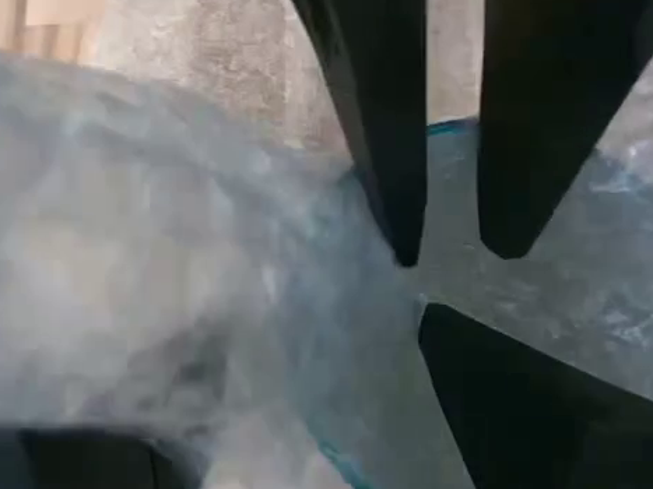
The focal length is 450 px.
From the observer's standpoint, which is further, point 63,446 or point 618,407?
point 618,407

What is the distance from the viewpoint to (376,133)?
3.28 inches

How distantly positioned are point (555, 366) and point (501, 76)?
51 mm

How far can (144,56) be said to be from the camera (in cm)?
21.5

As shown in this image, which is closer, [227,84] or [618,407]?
[618,407]

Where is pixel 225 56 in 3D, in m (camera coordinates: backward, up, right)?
(-0.214, 0.090, -0.049)

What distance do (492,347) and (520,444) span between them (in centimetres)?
1.7

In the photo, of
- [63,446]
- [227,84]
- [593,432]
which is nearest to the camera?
[63,446]

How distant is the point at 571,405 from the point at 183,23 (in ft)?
0.744

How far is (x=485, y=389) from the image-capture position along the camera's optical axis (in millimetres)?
82

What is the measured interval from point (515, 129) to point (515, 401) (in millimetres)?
49

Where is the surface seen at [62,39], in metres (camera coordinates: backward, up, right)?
(-0.221, 0.106, -0.137)

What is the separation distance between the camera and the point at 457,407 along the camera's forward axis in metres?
0.092

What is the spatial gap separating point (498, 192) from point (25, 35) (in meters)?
0.250

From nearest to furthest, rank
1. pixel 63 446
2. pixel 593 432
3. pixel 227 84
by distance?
pixel 63 446
pixel 593 432
pixel 227 84

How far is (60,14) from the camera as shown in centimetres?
22.2

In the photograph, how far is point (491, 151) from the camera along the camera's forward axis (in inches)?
3.60

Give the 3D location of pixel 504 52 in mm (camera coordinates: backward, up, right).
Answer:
(-83, 34, 31)

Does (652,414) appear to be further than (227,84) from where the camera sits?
No

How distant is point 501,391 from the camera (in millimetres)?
78

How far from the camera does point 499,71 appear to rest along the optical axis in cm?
8.5

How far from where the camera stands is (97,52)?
218 mm
